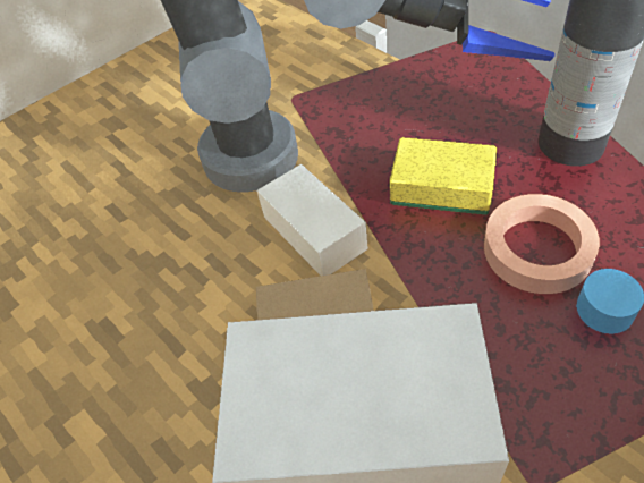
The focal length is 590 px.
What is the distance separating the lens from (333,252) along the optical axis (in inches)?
23.04

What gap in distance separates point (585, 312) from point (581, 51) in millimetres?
249

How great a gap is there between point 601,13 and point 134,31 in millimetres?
650

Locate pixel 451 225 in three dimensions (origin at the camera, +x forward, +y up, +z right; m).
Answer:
(0.628, 0.017, 0.139)

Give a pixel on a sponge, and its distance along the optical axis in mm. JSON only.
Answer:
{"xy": [443, 176], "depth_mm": 620}

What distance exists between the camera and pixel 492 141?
0.70 metres

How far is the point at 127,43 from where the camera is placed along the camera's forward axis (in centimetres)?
89.2

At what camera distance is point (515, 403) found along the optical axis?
501mm

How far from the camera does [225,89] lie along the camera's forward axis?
588 mm

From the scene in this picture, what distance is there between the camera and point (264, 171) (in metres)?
0.67

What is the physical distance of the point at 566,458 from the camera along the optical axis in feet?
1.53

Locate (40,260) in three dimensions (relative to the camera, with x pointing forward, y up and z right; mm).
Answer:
(665, -20, -304)

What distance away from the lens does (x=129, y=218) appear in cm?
68.8

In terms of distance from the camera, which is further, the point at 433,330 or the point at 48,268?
the point at 48,268

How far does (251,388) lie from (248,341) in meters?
0.04

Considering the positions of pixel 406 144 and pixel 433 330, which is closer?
pixel 433 330

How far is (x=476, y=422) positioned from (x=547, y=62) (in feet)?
2.72

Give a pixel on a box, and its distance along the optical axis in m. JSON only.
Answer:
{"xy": [357, 408], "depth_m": 0.438}
